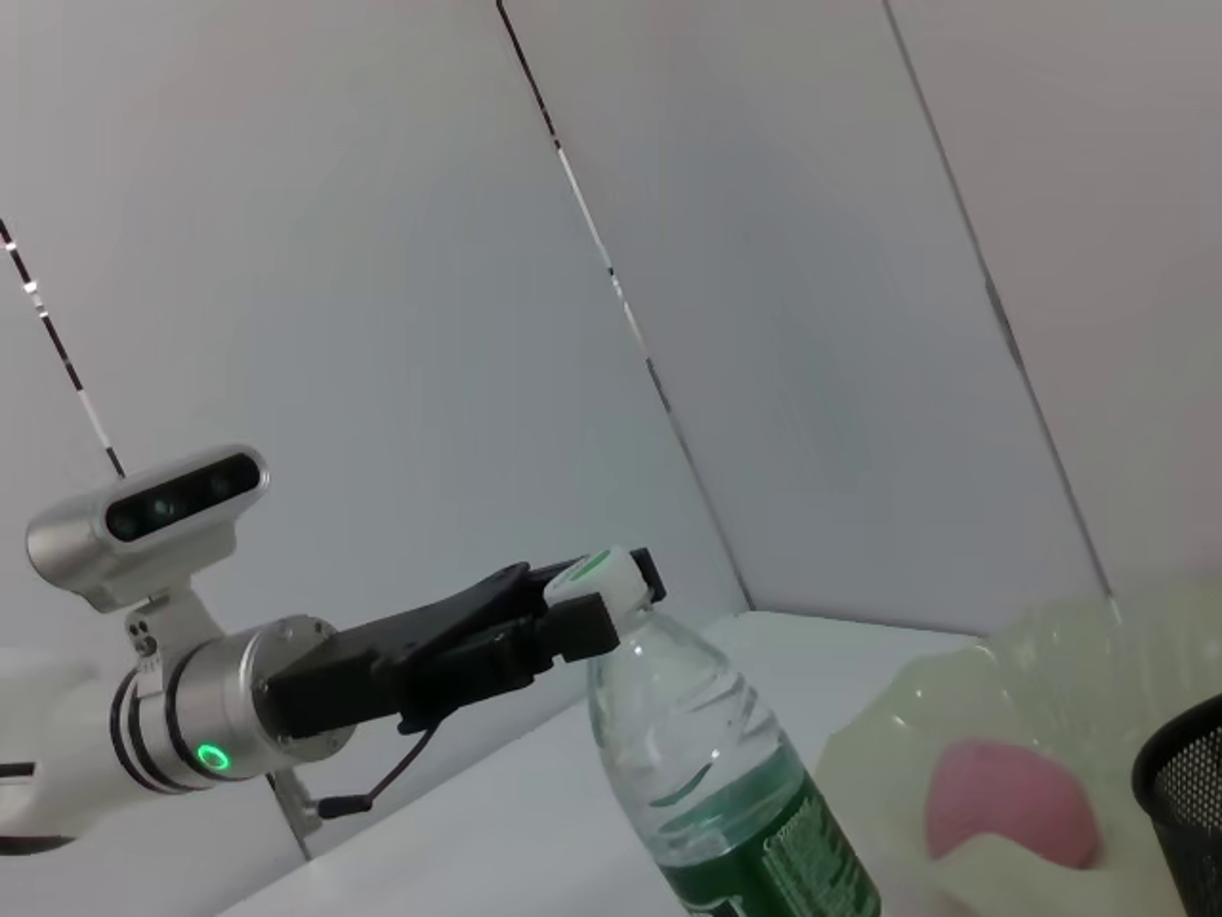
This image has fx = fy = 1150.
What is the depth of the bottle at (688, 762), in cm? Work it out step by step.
Actual span ≈ 6.0 cm
Opposite edges: (618, 803), (773, 713)
Span in the image = sqrt((773 - 618)^2 + (803 - 713)^2) = 179 px
Depth = focal length * actual span / span in the image = 1150 * 6.0 / 179 = 38.5 cm
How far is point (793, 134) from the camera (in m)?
0.680
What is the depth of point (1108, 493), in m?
0.593
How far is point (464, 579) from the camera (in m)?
0.910
